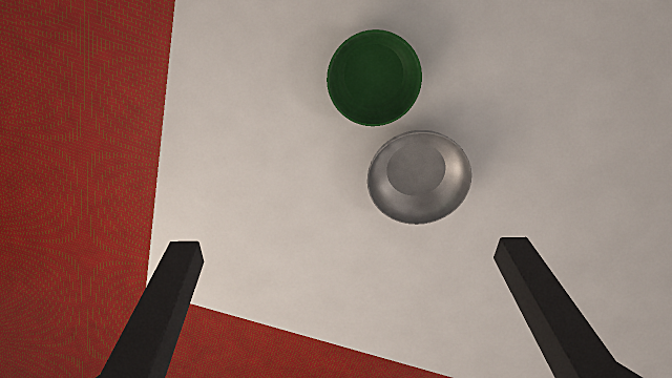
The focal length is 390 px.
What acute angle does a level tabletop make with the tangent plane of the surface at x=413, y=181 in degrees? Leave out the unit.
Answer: 0
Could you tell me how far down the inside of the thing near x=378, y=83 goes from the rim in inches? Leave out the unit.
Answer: 1.0
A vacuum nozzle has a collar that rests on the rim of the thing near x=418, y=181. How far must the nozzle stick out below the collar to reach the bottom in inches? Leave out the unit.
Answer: 1.0
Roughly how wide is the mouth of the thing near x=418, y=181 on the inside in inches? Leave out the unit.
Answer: 4.0
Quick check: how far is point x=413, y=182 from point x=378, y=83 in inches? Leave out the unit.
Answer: 4.5
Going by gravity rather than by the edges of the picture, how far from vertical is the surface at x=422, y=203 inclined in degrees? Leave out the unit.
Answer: 57
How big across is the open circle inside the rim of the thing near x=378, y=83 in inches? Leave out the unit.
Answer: 3.2
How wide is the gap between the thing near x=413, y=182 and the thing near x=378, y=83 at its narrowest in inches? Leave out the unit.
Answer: 0.6
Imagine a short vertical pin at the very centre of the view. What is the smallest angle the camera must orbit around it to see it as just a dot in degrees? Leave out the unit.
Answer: 28
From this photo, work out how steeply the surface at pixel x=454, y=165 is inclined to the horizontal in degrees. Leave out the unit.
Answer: 34
